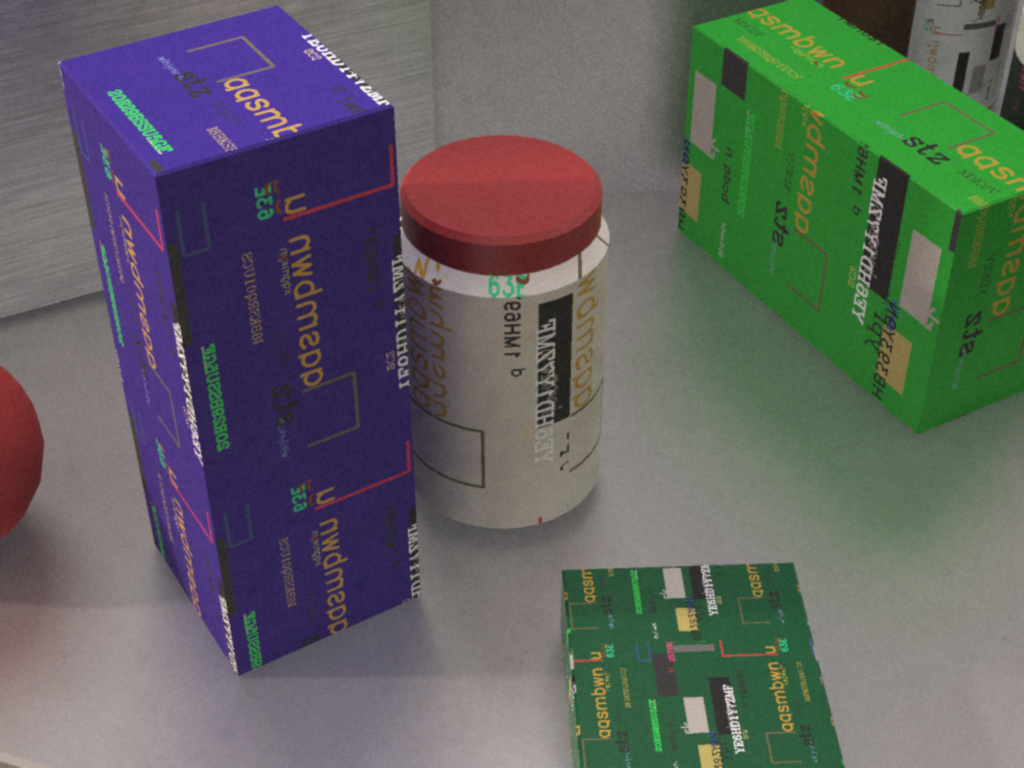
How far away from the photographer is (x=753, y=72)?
2.088 ft

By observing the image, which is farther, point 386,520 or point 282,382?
point 386,520

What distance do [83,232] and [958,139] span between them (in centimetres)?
35.6

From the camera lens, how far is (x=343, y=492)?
50.2 centimetres

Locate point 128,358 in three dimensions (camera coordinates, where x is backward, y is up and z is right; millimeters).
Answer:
(-502, 8, -121)

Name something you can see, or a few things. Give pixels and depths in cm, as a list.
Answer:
- jar [504,328]: 51.2 cm

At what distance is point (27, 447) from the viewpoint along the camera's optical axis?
0.545 m

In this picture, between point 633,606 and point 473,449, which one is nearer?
point 633,606

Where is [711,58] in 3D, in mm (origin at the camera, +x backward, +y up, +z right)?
(-660, 135, 83)

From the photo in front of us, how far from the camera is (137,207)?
0.428 meters

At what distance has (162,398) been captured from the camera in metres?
0.480

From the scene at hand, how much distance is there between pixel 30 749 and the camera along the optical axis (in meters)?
0.500

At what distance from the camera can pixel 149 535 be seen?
0.575m

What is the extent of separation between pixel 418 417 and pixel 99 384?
0.160m

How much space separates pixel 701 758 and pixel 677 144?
0.356 metres

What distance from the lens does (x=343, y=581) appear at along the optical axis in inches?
20.65

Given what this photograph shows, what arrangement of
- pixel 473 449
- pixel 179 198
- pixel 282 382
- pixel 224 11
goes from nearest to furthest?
pixel 179 198 → pixel 282 382 → pixel 473 449 → pixel 224 11

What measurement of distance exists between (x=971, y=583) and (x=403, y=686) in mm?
201
